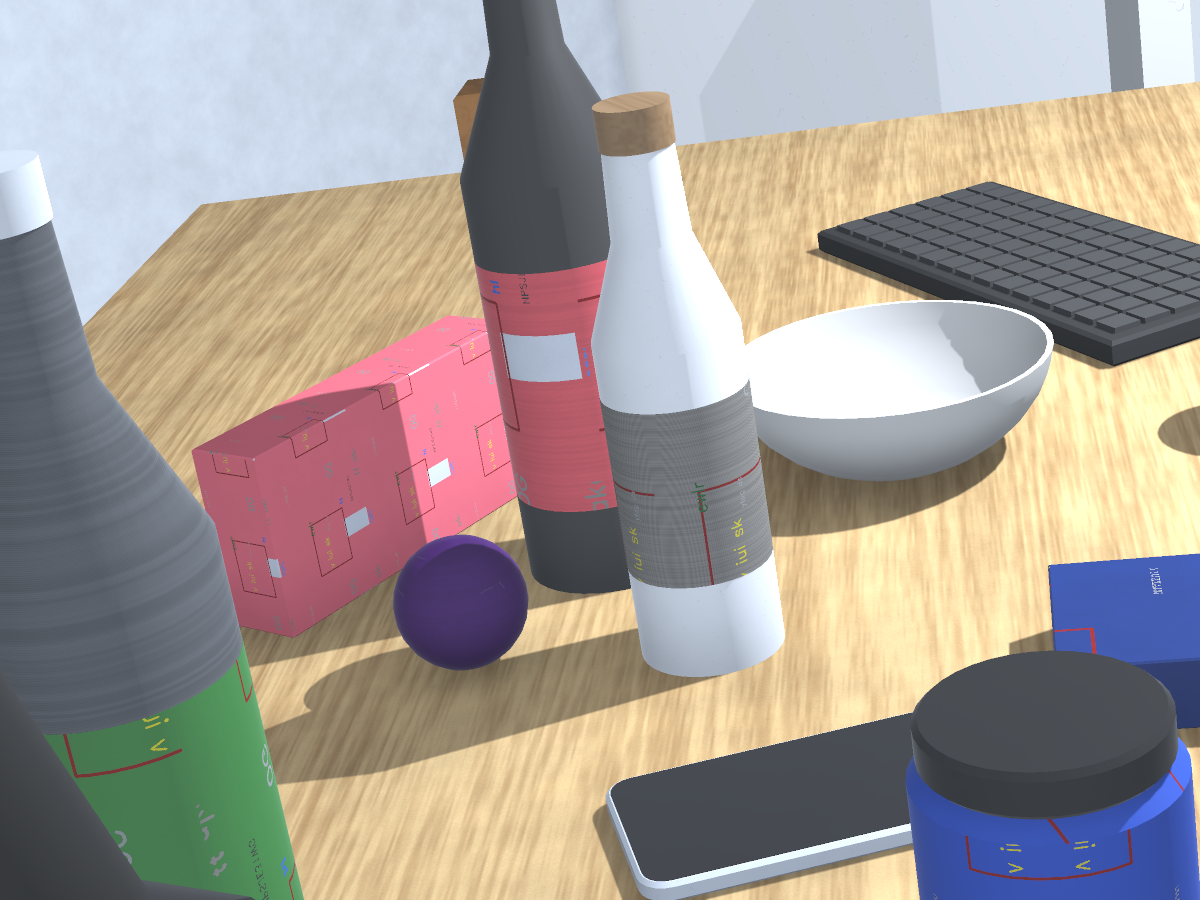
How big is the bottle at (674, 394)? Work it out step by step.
Actual size ≈ 23.5 cm
Edges: (631, 93), (715, 675)
Size in the image = √((715 − 631)² + (675 − 93)²) = 588 px
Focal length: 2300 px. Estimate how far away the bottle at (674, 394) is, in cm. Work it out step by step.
Depth = focal length × actual size ÷ size in the image = 2300 × 23.5 ÷ 588 = 91.9 cm
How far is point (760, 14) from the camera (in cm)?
397.3
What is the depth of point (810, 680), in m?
0.913
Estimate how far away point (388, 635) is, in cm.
101.3
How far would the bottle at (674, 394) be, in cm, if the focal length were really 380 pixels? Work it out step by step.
Depth = focal length × actual size ÷ size in the image = 380 × 23.5 ÷ 588 = 15.2 cm
